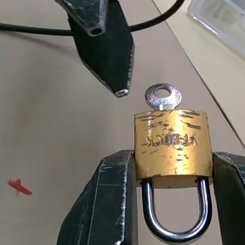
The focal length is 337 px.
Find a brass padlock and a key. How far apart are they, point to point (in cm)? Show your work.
Brass padlock: pixel (173, 146), depth ≈ 10.4 cm
Key: pixel (162, 97), depth ≈ 12.0 cm
Difference across the image ≈ 1.8 cm
Depth difference = 12.0 − 10.4 = 1.6 cm
Total distance = √(difference across the image² + depth difference²) = √(1.8² + 1.6²) = 2.4 cm
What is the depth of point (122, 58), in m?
0.160
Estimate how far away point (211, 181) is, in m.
0.108
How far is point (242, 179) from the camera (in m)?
0.078
